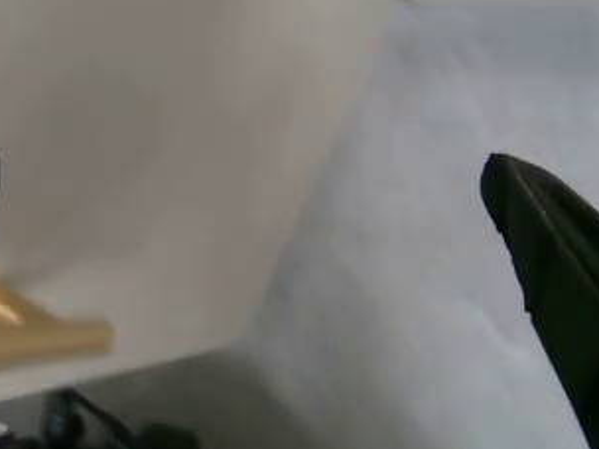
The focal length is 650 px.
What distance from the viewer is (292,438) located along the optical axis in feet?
2.41

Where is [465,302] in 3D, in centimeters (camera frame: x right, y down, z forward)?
(17.3, 8.2, 73.0)

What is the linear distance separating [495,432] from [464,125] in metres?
0.33

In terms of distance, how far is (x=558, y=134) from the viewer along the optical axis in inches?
29.54

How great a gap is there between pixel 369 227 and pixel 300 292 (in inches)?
4.23

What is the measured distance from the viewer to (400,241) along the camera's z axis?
2.452 feet

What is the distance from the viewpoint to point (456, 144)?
2.484ft

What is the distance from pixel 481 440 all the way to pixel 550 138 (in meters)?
0.33

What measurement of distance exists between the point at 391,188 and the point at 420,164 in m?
0.04

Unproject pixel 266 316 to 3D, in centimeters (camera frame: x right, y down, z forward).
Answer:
(-4.0, 10.5, 75.5)

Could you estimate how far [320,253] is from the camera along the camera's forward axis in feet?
2.48

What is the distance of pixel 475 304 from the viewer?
72.9 centimetres

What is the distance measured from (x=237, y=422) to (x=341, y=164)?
319mm

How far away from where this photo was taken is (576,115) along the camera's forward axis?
752 millimetres

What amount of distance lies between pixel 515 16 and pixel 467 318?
0.35m

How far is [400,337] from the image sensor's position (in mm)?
734

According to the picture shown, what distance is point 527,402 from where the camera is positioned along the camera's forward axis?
0.71 metres

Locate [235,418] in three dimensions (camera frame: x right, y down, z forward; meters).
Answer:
(-0.074, 0.219, 0.743)
